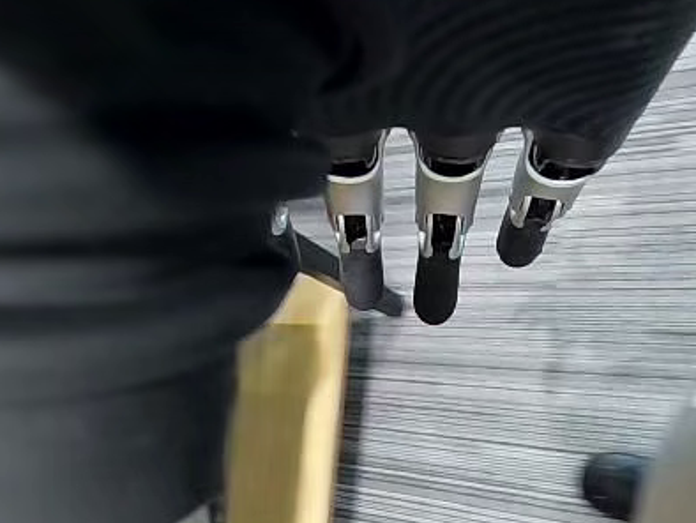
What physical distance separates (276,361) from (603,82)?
1.843 feet

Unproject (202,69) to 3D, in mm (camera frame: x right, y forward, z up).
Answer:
(-12, 48, 15)

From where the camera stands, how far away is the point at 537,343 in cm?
57.1

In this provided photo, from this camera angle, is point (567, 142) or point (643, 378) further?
point (643, 378)

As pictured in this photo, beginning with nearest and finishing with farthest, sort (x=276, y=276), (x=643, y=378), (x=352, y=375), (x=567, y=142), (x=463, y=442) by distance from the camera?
1. (x=276, y=276)
2. (x=567, y=142)
3. (x=643, y=378)
4. (x=463, y=442)
5. (x=352, y=375)

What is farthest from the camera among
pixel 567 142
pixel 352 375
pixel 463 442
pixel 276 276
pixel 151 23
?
pixel 352 375

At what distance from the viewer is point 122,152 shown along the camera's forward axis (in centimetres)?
4.8

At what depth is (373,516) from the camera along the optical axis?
24.48 inches

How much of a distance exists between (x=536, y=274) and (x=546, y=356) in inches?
3.69

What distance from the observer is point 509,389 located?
0.575 m

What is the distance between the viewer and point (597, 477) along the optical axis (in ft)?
1.612

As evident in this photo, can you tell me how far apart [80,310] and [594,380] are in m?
0.567

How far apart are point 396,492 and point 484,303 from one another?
253mm

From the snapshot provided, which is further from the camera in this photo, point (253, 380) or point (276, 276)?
point (253, 380)

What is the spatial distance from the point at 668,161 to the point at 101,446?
625 millimetres

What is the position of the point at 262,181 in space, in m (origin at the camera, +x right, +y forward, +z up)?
(-0.009, 0.057, 0.008)

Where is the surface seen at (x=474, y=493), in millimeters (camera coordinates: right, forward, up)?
(142, 564, -262)

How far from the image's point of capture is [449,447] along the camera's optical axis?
1.949 ft

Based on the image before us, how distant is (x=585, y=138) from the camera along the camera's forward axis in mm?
88

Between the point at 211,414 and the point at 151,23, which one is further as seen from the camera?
the point at 211,414

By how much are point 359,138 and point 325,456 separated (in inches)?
19.70

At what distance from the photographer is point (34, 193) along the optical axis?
0.047 metres

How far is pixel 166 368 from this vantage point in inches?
2.27
